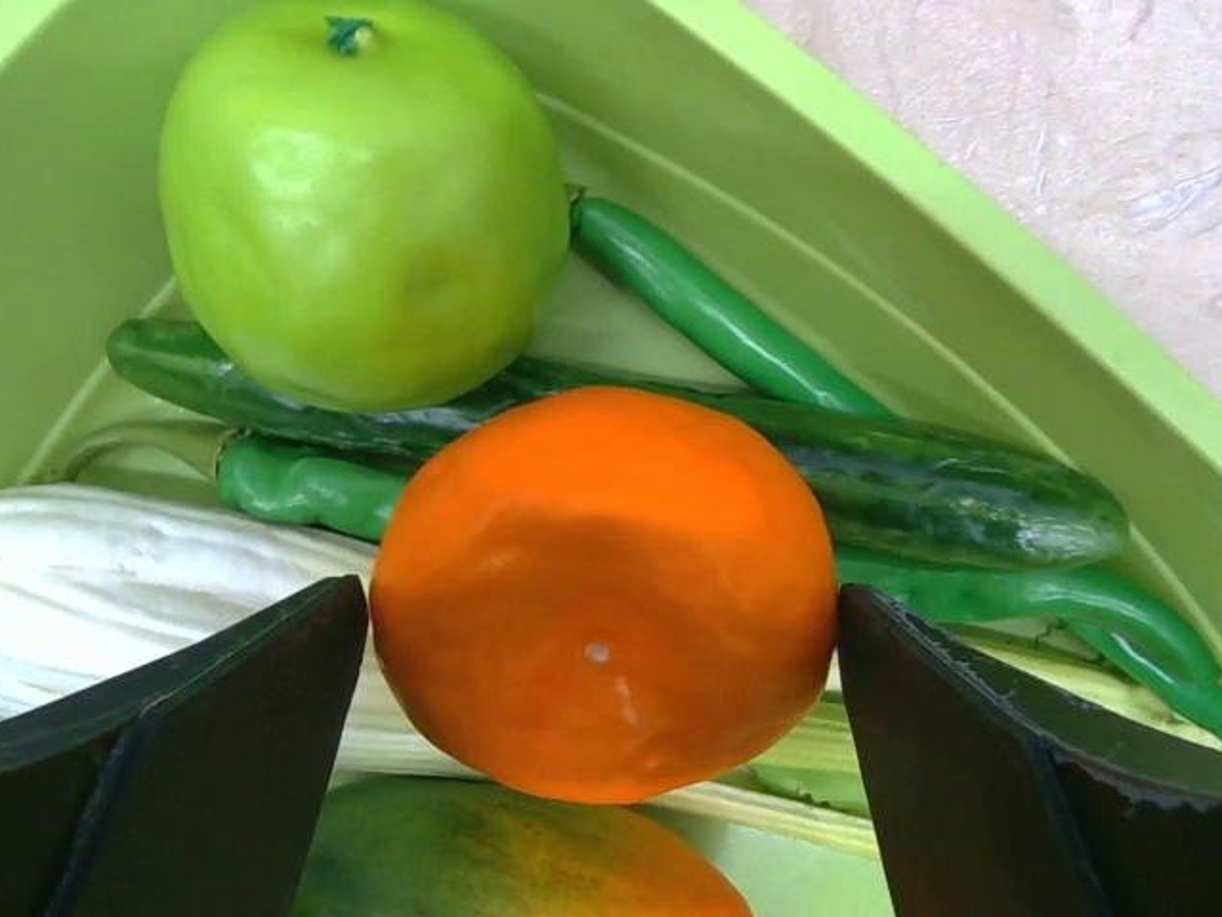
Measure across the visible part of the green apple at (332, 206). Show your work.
Actual size: about 7.5 cm
Opposite edges: (161, 206), (569, 206)
Size in pixels = 569 - 161 = 408 px
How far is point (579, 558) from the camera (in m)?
0.129
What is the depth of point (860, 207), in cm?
14.5
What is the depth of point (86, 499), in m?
0.190
